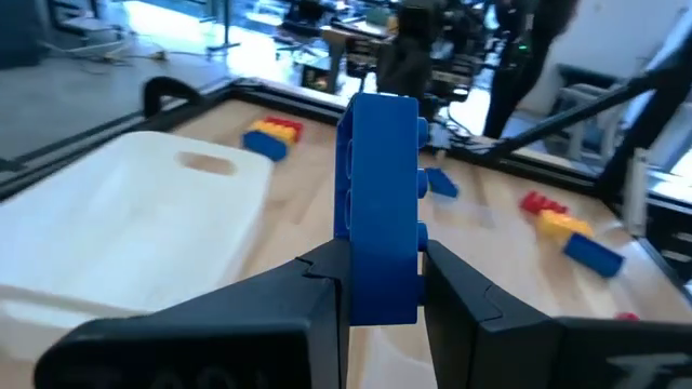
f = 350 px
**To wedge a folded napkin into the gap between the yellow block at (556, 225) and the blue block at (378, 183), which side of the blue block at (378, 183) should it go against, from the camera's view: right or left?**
right

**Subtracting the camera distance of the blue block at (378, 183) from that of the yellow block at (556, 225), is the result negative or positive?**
positive

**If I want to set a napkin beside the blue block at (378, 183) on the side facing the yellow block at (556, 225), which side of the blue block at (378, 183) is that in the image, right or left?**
right

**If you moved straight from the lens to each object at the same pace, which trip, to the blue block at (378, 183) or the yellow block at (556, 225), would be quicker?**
the blue block

